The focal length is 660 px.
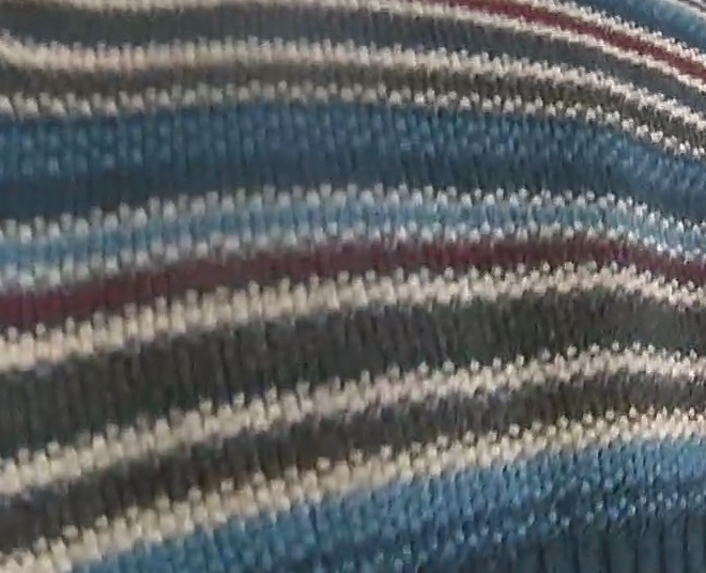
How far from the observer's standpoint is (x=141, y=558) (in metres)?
0.113

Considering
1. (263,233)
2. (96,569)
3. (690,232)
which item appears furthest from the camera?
(690,232)

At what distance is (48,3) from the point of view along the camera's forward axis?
16.8 cm

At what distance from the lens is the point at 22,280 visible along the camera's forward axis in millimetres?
133

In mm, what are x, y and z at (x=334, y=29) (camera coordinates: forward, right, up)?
(193, -2, 80)

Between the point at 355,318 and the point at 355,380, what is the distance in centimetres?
1.5

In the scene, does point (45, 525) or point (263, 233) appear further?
point (263, 233)

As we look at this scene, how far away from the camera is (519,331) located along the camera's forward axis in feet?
0.525

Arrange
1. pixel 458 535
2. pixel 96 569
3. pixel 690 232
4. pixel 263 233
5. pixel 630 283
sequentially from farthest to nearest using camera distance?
pixel 690 232 > pixel 630 283 > pixel 263 233 > pixel 458 535 > pixel 96 569

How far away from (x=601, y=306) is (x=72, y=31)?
162mm

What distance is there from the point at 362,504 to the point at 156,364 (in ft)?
0.171

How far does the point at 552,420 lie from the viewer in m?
0.151

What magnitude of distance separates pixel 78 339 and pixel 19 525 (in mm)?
42

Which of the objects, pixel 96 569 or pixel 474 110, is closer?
pixel 96 569

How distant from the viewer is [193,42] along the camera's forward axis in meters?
0.177

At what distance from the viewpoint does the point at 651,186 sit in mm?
198

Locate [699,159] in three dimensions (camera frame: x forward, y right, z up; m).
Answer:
(0.215, 0.127, 0.053)

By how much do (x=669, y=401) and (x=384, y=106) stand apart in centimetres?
11.0

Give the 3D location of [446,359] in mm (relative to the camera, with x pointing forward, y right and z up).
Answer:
(151, 22, -16)

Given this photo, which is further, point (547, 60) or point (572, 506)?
point (547, 60)

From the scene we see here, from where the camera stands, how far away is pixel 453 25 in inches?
8.19

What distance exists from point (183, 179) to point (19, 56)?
0.197 ft

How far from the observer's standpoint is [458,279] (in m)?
0.163
